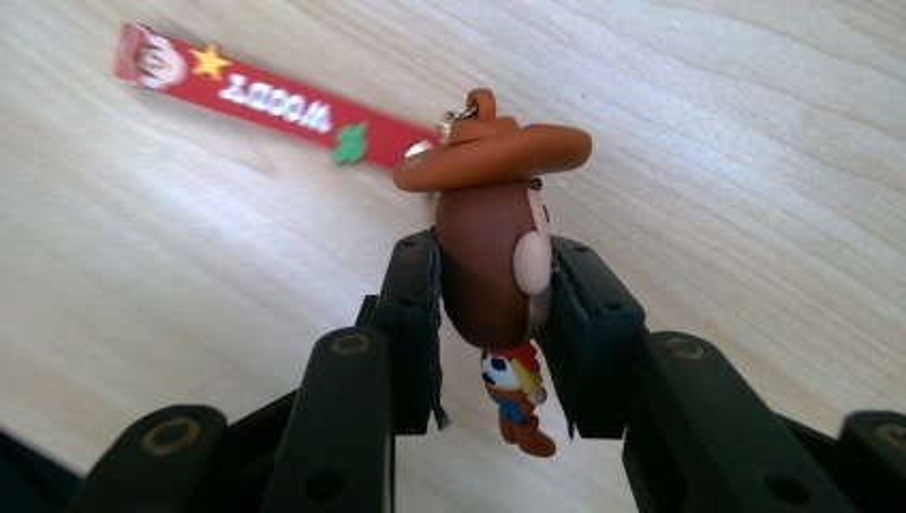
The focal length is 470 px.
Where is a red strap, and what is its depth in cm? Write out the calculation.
Location: (268, 97)
Endpoints: (120, 45), (403, 149)
Apparent size = √((403 - 120)² + (149 - 45)²) = 302 px
Real size ≈ 8.7 cm
Depth = focal length · real size / apparent size = 470 · 8.7 / 302 = 13.5 cm
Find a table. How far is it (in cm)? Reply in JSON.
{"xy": [748, 161], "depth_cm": 14.8}
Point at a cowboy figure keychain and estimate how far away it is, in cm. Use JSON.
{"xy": [494, 268], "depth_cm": 9.2}
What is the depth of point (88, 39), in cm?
15.0
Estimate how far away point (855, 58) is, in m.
0.143
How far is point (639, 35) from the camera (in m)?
0.144
